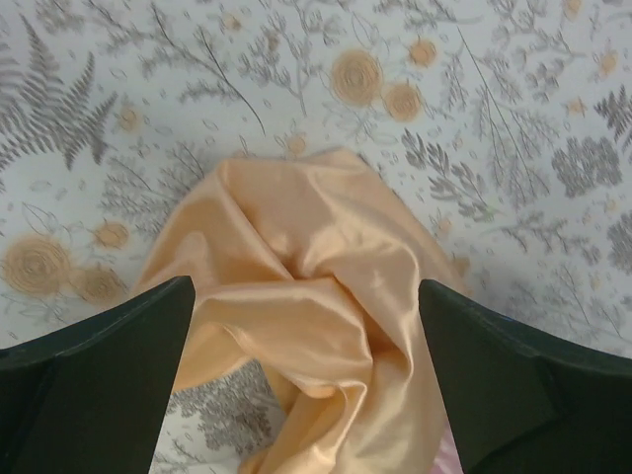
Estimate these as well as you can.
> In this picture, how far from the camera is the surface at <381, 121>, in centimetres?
From where the picture was taken, the surface at <381, 121> is about 29.4 centimetres away.
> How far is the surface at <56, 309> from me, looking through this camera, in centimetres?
The surface at <56, 309> appears at a camera distance of 27.7 centimetres.
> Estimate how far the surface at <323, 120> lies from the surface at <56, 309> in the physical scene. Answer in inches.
Taking depth into account, the surface at <56, 309> and the surface at <323, 120> are 9.4 inches apart.
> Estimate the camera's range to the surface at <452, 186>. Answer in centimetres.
From the viewpoint of this photo, the surface at <452, 186> is 31.4 centimetres away.
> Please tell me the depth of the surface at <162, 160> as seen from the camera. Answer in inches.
The camera sees the surface at <162, 160> at a depth of 10.7 inches.
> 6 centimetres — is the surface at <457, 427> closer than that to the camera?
No.
